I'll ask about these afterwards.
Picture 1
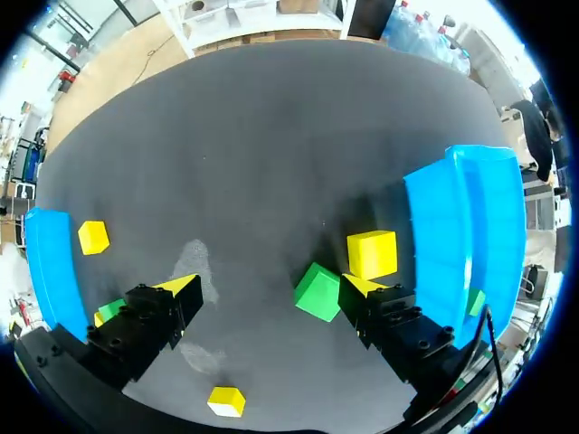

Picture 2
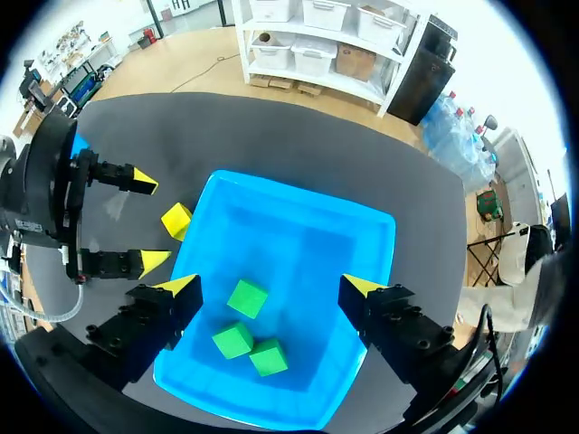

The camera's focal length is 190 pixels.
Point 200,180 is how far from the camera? Looking through the camera, point 200,180 is about 9.5 inches away.
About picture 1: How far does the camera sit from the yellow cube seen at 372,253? The yellow cube seen at 372,253 has a depth from the camera of 4.4 inches.
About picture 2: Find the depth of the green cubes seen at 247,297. From the lens, the green cubes seen at 247,297 is about 6.3 inches away.
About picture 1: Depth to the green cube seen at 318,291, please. Along the camera's viewing axis, the green cube seen at 318,291 is 4.4 inches out.
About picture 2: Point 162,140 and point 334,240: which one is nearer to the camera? Between point 334,240 and point 162,140, the nearer to the camera turns out to be point 334,240.
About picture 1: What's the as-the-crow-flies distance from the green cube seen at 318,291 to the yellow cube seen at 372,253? Going straight from the green cube seen at 318,291 to the yellow cube seen at 372,253 covers 1.7 inches.
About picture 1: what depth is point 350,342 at Point 350,342 appears at a camera distance of 5.3 inches.
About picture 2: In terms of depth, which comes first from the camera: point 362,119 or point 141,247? Comparing point 362,119 with point 141,247, the nearer to the camera is point 141,247.
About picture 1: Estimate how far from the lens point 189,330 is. Along the camera's viewing axis, point 189,330 is 5.7 inches out.
